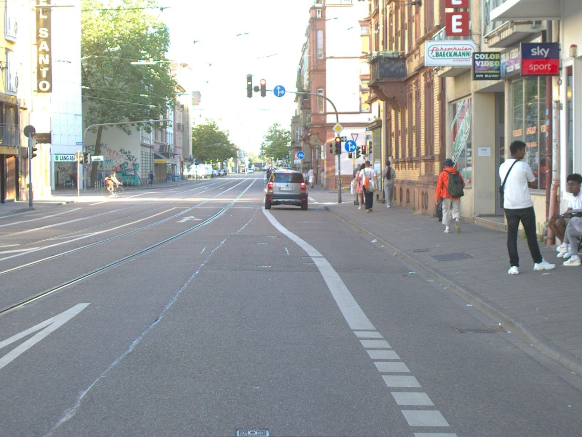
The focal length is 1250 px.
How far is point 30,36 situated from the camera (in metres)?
64.7

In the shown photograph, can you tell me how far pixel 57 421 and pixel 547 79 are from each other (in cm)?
2009

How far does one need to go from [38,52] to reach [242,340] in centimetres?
5771

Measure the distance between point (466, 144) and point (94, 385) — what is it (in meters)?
25.7

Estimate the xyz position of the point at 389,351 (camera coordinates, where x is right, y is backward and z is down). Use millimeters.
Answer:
(857, -10811, 1145)

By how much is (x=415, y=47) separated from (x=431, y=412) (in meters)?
38.8

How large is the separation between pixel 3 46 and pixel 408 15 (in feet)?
70.0

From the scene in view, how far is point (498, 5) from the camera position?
25.0 m

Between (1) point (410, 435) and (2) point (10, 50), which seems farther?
(2) point (10, 50)

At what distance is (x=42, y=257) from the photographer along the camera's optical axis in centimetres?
2190

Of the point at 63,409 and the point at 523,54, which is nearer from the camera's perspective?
the point at 63,409

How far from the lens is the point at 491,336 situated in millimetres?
12250

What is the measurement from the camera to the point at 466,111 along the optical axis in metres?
33.5

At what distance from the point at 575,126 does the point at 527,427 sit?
544 inches

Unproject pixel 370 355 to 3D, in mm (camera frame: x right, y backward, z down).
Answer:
(686, -10776, 1174)

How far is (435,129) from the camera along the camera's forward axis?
38.8m

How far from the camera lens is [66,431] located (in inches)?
295

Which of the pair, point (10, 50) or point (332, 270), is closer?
point (332, 270)

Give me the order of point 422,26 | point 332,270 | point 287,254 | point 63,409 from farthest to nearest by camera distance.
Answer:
point 422,26
point 287,254
point 332,270
point 63,409

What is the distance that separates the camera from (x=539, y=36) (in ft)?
76.4

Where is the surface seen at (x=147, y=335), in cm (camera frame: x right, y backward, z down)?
(-135, -1170, 109)

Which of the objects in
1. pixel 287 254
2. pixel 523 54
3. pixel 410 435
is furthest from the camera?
pixel 523 54

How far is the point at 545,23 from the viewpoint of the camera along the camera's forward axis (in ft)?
74.2
